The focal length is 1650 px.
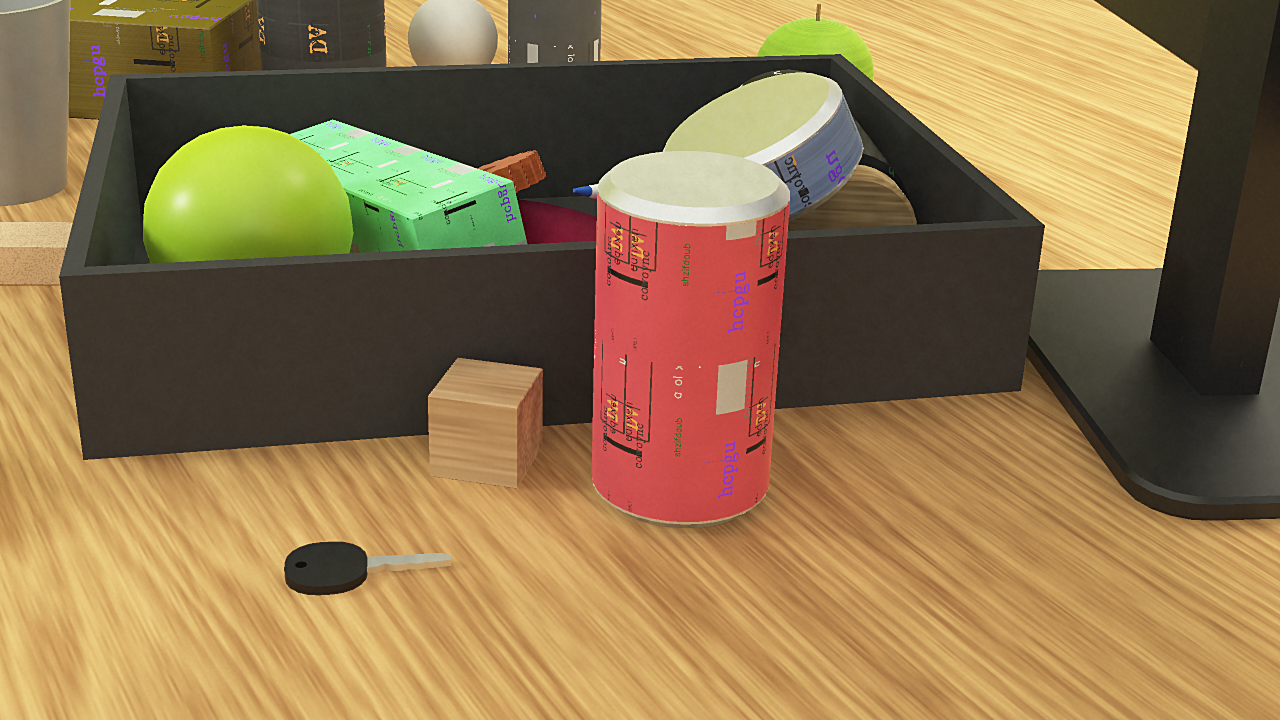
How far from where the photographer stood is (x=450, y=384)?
0.614 metres

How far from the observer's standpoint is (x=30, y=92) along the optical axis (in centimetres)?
83.8

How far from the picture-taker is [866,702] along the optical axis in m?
0.504

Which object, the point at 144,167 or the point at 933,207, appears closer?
the point at 933,207

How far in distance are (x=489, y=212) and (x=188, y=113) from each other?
0.757ft

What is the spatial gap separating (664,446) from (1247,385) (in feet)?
0.865

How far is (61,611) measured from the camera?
1.752 ft

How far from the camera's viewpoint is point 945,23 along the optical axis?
4.177ft

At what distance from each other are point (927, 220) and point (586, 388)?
207 millimetres

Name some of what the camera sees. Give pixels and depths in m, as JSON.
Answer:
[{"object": "key", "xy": [346, 566], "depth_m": 0.557}, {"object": "block", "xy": [485, 422], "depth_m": 0.604}]

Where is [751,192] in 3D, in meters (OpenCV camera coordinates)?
(0.037, -0.056, 0.554)

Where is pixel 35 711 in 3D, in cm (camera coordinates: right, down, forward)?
(-17.8, 10.4, 48.8)

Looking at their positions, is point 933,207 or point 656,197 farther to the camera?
point 933,207

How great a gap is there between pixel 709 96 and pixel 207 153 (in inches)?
12.45

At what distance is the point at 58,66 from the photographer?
2.786 ft

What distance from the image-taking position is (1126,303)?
764 millimetres

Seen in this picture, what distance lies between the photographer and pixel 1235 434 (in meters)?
0.649

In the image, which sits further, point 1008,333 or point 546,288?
point 1008,333
